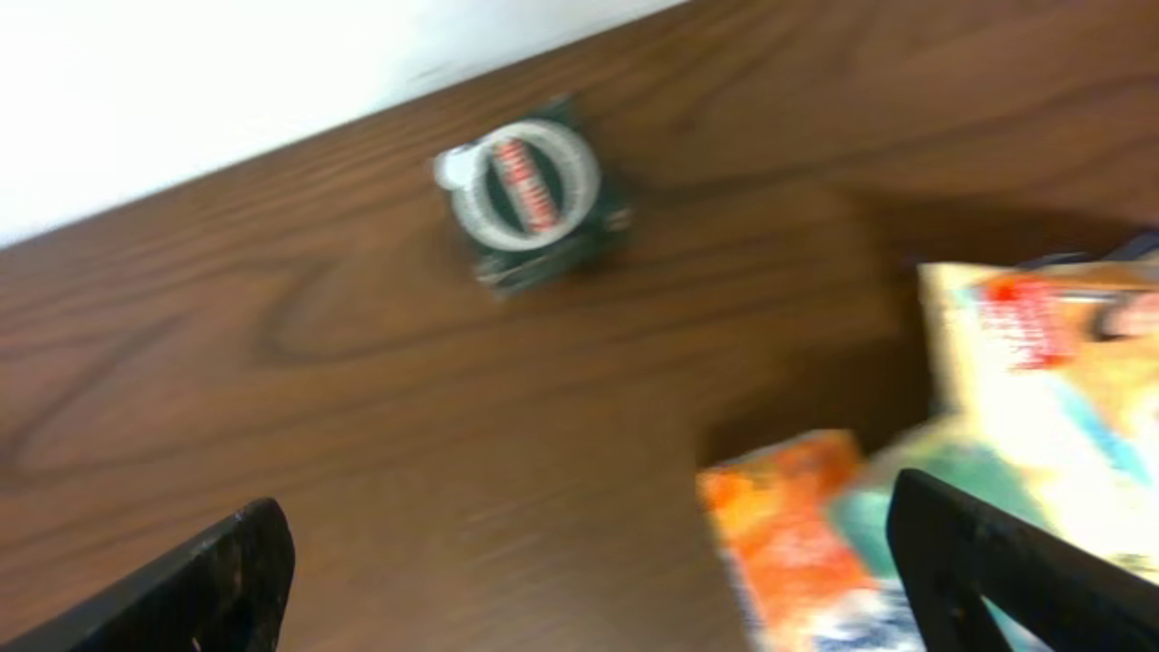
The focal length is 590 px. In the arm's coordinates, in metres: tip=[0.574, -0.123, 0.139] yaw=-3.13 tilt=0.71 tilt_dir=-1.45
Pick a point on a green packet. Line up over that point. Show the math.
Green packet: at (536, 205)
Spot straight below the gripper: (610, 510)
Gap right in the picture ≈ -0.028 m
Gap up in the picture ≈ 0.118 m
Picture right, in the arm's axes = (cos(yaw), sin(yaw)) = (cos(-3.13), sin(-3.13)) = (-1.000, -0.012)
Picture up, in the arm's axes = (-sin(yaw), cos(yaw)) = (0.012, -1.000)
Move = gap right × picture right + gap up × picture up = -0.028 × (-1.000, -0.012) + 0.118 × (0.012, -1.000) = (0.029, -0.118) m
New position = tip + move = (0.574, -0.123) + (0.029, -0.118) = (0.603, -0.241) m
Distance to move = √(0.029² + (-0.118)²) = 0.122 m
Already lined up (within 0.02 m)? 0.122 ≥ 0.02, so no
